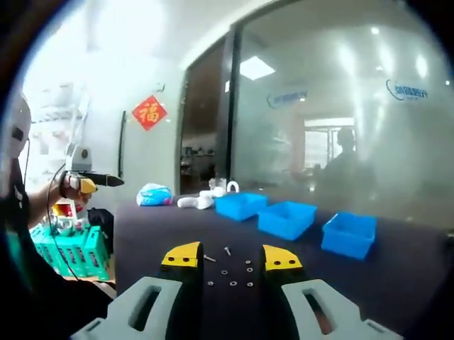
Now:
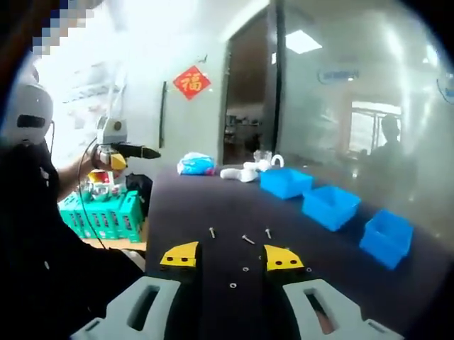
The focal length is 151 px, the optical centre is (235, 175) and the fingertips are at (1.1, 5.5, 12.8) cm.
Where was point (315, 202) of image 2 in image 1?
[270, 218]
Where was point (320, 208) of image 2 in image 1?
[276, 222]
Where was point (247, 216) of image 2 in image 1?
[206, 238]
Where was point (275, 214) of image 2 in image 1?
[233, 235]
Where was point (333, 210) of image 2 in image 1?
[289, 221]
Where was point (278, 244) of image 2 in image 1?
[238, 259]
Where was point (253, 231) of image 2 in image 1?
[213, 251]
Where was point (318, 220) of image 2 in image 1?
[275, 233]
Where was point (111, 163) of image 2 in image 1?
[81, 188]
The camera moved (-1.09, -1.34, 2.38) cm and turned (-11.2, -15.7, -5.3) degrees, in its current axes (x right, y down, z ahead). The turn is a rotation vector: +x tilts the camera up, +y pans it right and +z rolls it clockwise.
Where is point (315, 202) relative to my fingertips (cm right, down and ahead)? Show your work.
Same point in image 1: (270, 218)
Lens distortion: too large to triangulate
Depth by eye ~ 30.5 cm
Right of the camera ~ 18.2 cm
Down from the camera ~ 6.4 cm
Offset = (right, down, depth) - fingertips = (18.2, 6.4, 30.5) - (1.1, 5.5, 12.8) = (17.1, 0.9, 17.7) cm
Between the fingers? no
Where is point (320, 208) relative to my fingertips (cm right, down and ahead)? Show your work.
Same point in image 1: (276, 222)
Lens distortion: too large to triangulate
Depth by eye ~ 29.2 cm
Right of the camera ~ 19.1 cm
Down from the camera ~ 7.5 cm
Offset = (right, down, depth) - fingertips = (19.1, 7.5, 29.2) - (1.1, 5.5, 12.8) = (18.0, 2.0, 16.4) cm
Between the fingers? no
